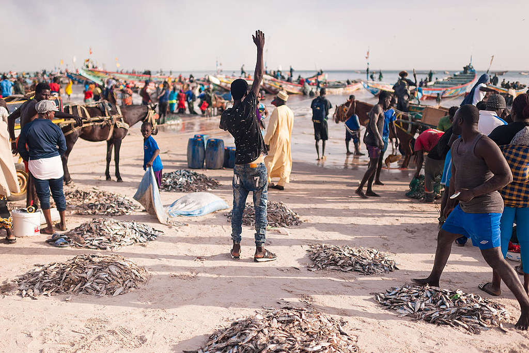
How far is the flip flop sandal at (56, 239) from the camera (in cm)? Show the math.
Opposite edges: (46, 241), (67, 241)
Physical size ≈ 29.8 cm
Size in pixels = 67 - 46 = 21 px
Focal length ≈ 410 px
Distance = focal length · physical size / size in pixels = 410 · 29.8 / 21 = 581.8 cm
